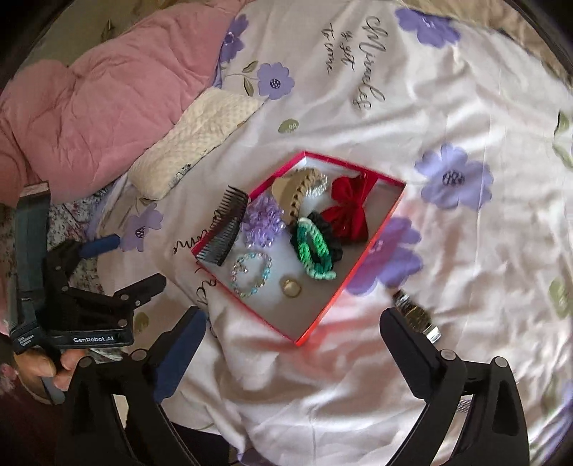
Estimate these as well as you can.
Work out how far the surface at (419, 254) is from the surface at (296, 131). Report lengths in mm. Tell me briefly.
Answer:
Straight-line distance, the surface at (419, 254) to the surface at (296, 131): 391mm.
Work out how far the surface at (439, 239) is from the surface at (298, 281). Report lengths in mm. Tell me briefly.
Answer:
Straight-line distance, the surface at (439, 239) to the surface at (298, 281): 213mm.
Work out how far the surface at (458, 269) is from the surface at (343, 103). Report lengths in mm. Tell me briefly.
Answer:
Straight-line distance, the surface at (458, 269) to the surface at (343, 103): 442mm.
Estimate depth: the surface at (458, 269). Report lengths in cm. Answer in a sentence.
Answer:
Along the camera's viewing axis, the surface at (458, 269) is 23.0cm out.
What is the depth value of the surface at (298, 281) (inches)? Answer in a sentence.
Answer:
From the lens, the surface at (298, 281) is about 11.0in away.
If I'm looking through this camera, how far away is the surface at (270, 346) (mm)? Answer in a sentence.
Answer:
From where the picture was taken, the surface at (270, 346) is about 224mm away.
